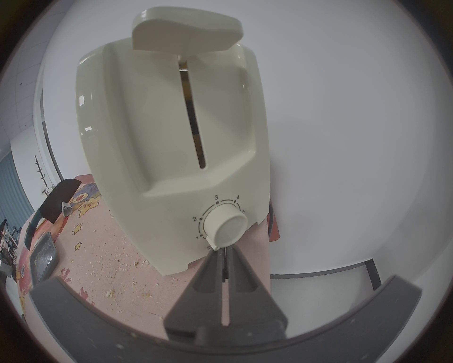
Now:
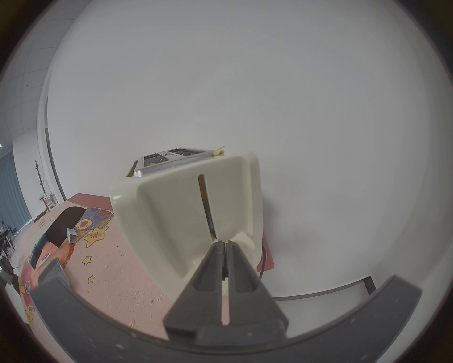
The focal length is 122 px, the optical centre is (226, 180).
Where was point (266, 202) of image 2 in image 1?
[272, 161]
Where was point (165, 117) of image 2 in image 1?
hidden
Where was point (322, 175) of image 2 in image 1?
[331, 131]
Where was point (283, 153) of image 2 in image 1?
[289, 104]
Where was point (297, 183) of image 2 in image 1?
[305, 139]
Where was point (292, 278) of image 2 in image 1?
[297, 254]
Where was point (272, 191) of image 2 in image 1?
[278, 147]
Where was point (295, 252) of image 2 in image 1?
[301, 223]
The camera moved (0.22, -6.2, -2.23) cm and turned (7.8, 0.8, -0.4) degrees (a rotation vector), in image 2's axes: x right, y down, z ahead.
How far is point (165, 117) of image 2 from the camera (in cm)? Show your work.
Match in image 1: hidden, so can't triangulate
Estimated depth ≈ 25.5 cm
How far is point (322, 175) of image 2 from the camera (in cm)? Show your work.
Match in image 1: (331, 131)
Lens distortion: too large to triangulate
Estimated depth ≈ 24.0 cm
